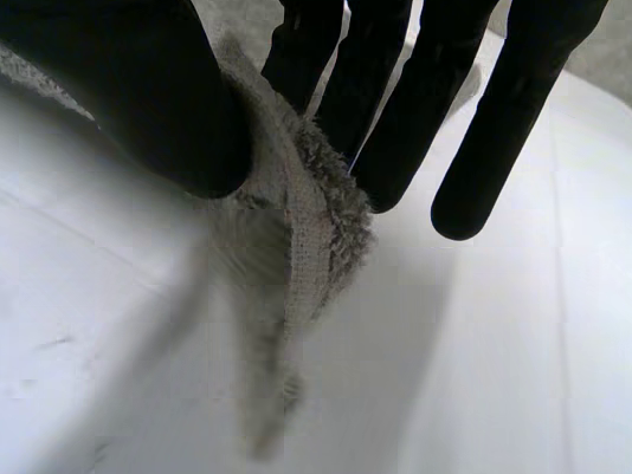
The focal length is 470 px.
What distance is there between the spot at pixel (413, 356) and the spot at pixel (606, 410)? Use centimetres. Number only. 8
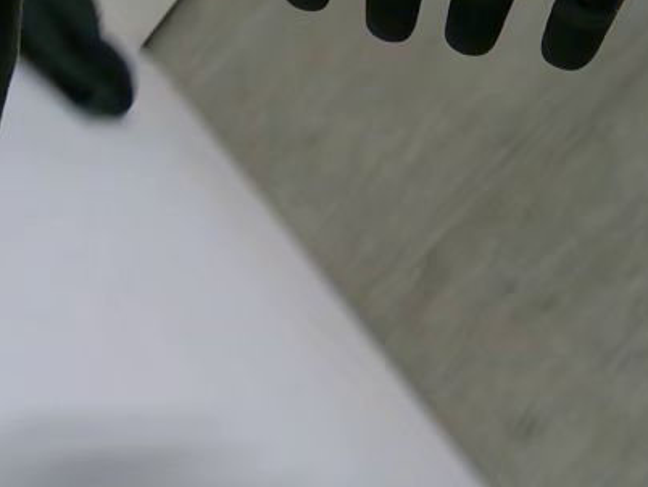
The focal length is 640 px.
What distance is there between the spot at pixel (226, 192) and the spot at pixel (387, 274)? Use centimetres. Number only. 20
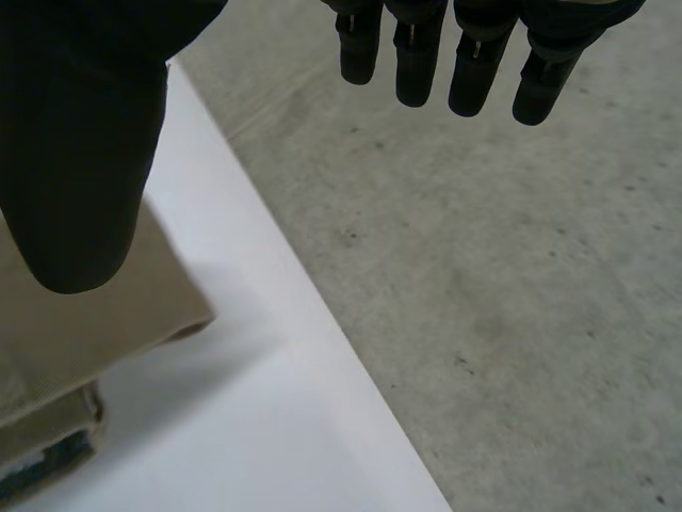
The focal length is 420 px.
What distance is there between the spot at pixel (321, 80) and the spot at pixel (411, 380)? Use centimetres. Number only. 40
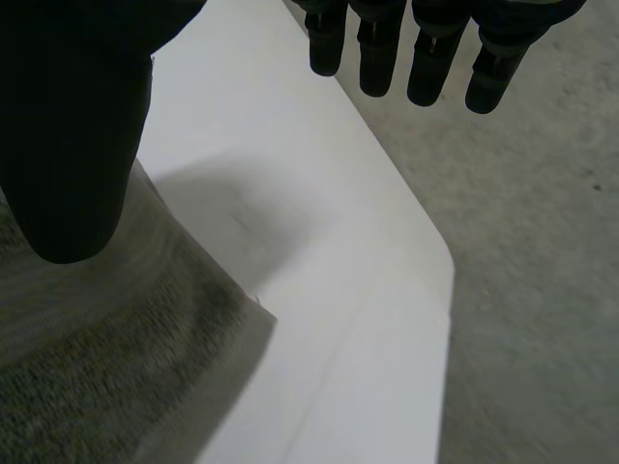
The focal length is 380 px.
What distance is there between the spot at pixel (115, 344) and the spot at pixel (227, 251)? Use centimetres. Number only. 9
